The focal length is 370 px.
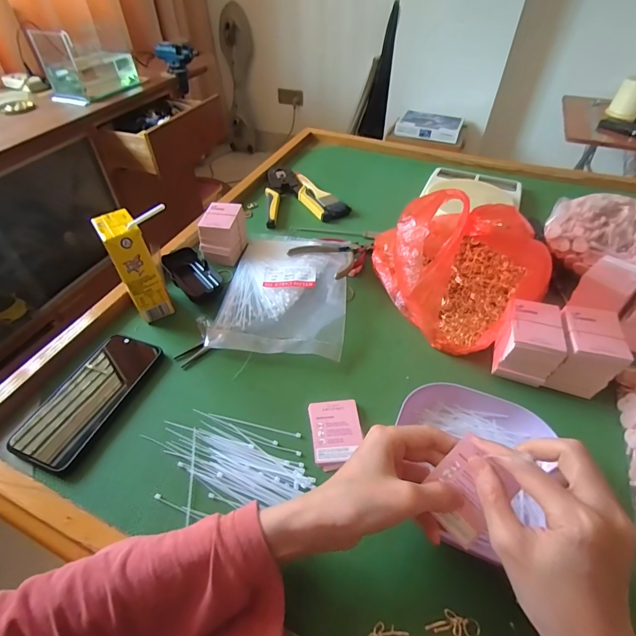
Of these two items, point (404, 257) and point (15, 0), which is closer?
point (404, 257)

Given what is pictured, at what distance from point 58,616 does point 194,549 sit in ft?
0.275

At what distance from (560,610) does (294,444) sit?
0.223 meters

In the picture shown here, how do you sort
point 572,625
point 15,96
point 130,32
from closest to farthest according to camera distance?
point 572,625, point 15,96, point 130,32

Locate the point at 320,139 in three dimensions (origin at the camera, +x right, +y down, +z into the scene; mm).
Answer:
(3, -416, 855)

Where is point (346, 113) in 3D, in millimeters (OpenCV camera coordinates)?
(154, -1143, 2055)

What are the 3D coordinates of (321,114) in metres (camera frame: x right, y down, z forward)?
(0.018, -1.162, 2.095)

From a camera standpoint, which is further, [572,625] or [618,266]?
[618,266]

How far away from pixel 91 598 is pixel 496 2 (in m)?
1.960

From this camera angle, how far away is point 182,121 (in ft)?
3.847

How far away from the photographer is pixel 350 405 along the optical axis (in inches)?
15.42

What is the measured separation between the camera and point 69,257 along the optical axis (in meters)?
1.310

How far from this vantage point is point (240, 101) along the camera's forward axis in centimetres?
214.3

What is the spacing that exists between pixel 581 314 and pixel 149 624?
0.461m

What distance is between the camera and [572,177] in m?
0.717

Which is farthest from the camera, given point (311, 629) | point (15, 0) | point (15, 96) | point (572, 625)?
point (15, 0)

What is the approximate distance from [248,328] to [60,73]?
130.9 cm

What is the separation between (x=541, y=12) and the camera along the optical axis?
4.845 ft

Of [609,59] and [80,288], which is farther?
[609,59]

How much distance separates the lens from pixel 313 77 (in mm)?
2015

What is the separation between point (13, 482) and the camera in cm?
32.4

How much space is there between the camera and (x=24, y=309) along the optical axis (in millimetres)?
1045

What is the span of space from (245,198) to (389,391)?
17.99 inches
